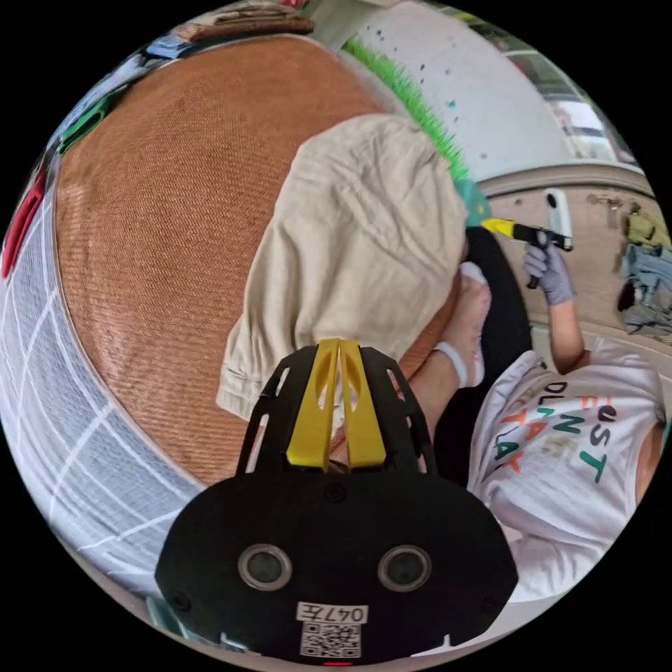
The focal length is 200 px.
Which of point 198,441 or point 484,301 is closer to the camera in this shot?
point 198,441

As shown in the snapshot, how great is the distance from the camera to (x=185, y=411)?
0.725 feet

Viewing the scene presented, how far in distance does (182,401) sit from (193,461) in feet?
0.354

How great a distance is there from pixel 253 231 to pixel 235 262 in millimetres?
49

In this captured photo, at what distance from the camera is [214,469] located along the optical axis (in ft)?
0.801

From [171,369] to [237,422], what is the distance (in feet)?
0.402

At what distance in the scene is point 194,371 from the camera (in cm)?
22.3

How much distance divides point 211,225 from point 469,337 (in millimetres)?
502

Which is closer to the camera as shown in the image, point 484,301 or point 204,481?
point 204,481

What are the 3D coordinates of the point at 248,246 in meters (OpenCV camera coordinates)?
(-0.119, -0.125, 0.228)

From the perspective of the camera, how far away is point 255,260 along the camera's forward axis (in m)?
0.224

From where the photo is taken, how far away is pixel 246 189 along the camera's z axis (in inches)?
8.25

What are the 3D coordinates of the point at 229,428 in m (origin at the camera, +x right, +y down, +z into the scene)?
(-0.162, 0.131, 0.253)

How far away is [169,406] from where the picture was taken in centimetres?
20.9

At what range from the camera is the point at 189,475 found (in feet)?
0.733

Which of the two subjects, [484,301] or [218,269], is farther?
[484,301]

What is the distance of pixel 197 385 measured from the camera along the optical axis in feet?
0.742

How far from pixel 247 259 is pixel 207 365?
0.151 metres

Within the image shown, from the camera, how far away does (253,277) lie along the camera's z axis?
225mm

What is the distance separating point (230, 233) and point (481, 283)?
0.500 m

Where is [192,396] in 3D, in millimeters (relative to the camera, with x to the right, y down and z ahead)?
(-203, 77, 224)
